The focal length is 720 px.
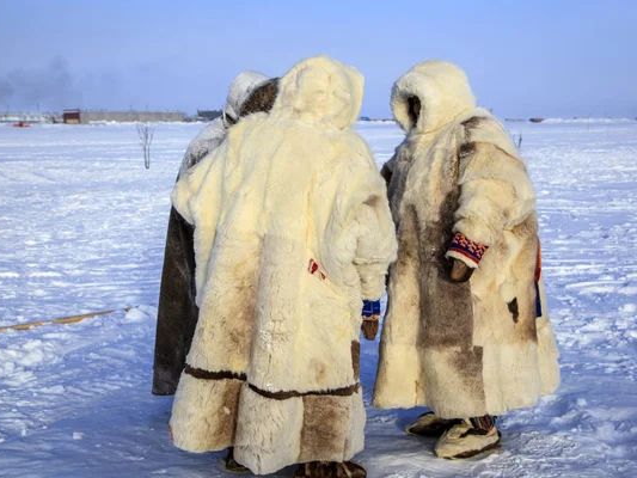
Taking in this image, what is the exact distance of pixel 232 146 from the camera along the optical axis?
266 cm

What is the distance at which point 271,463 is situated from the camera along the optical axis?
246 cm

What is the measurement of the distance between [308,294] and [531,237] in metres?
1.05

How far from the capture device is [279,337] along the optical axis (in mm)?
2472

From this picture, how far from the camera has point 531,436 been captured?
3.12 metres

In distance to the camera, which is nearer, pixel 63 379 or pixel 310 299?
pixel 310 299

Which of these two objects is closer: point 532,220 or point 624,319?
point 532,220

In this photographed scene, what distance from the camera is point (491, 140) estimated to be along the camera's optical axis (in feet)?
9.42

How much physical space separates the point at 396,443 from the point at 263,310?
1063 millimetres

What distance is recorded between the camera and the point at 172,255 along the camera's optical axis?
3.15m

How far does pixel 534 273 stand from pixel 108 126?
196ft

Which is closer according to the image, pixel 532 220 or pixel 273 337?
pixel 273 337

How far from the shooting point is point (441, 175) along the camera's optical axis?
2.99 m

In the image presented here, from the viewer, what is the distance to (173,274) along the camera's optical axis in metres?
3.15

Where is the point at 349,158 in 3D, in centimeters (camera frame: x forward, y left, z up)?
(252, -11, 28)

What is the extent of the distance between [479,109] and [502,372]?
3.64 ft

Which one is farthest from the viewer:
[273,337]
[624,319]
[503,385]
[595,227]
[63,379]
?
[595,227]

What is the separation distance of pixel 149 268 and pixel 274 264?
4.84 meters

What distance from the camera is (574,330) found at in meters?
4.74

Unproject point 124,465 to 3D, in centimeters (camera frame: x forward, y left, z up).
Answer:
(280, 75, -88)

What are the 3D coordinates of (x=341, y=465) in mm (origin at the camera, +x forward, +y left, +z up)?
(2646, -84, -833)

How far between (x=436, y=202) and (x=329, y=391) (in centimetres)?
94

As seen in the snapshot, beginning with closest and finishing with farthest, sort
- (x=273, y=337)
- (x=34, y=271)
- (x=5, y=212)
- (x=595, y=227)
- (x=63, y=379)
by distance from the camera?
(x=273, y=337) < (x=63, y=379) < (x=34, y=271) < (x=595, y=227) < (x=5, y=212)
